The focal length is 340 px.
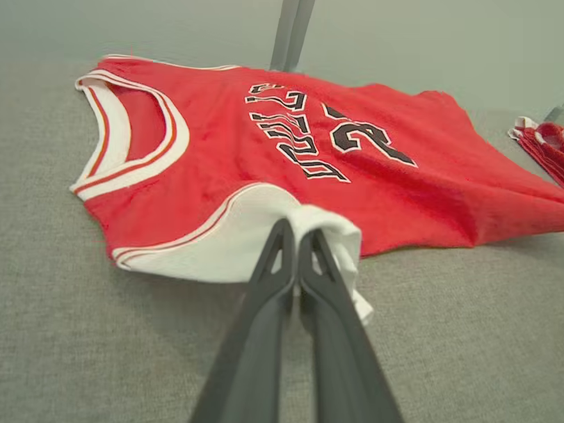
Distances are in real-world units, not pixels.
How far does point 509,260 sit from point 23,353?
1.039ft

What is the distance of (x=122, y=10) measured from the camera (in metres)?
0.553

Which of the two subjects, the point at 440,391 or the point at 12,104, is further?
the point at 12,104

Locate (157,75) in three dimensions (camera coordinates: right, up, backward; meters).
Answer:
(-0.117, 0.128, -0.319)

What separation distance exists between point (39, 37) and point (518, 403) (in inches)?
29.70

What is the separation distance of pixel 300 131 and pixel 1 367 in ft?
0.818

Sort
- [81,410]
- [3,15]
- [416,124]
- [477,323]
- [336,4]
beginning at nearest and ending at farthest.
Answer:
1. [81,410]
2. [477,323]
3. [416,124]
4. [3,15]
5. [336,4]

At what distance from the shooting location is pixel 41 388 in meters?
0.141

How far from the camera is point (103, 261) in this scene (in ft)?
0.601

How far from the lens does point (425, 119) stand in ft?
1.218

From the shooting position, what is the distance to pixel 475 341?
0.209 m

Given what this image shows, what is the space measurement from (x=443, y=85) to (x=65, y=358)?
959 millimetres

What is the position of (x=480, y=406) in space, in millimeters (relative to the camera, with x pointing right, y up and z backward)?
(111, -109, -185)

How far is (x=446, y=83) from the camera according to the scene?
0.859m

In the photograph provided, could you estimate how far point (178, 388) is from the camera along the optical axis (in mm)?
154

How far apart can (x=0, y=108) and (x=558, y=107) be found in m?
1.365

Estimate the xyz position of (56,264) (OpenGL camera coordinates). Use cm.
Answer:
(-11.8, -2.8, -17.6)

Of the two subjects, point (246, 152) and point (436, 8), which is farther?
point (436, 8)

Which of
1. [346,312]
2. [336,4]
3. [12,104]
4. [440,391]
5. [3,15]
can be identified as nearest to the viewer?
[346,312]

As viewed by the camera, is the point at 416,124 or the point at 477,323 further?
the point at 416,124

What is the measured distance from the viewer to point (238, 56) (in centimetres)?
65.9

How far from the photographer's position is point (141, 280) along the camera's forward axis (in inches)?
7.14

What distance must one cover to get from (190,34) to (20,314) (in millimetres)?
582
